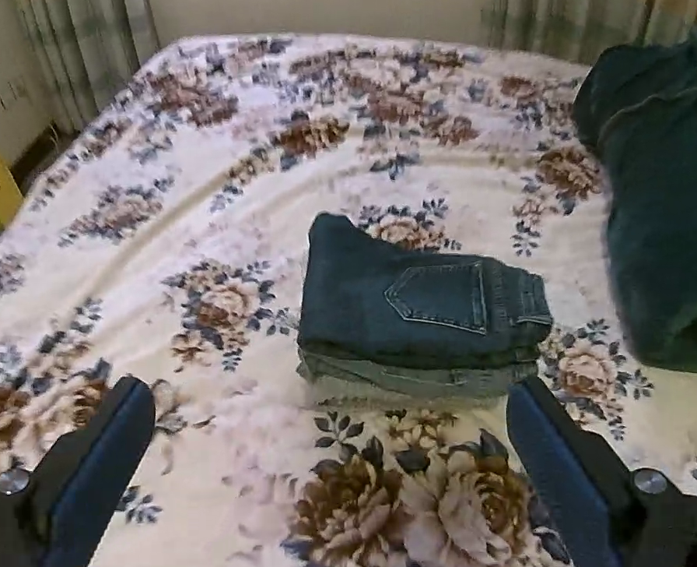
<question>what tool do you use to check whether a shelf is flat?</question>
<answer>a spirit level</answer>
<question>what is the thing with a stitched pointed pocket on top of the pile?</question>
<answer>a folded pair of jeans</answer>
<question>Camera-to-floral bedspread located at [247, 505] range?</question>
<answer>53.2 centimeters, roughly.</answer>
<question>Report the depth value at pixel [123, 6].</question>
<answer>Close to 145.2 centimeters.</answer>
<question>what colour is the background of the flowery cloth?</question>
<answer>the background of the cloth is cream.</answer>
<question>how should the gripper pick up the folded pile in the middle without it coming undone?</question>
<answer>grip the whole stack firmly, lift slowly</answer>
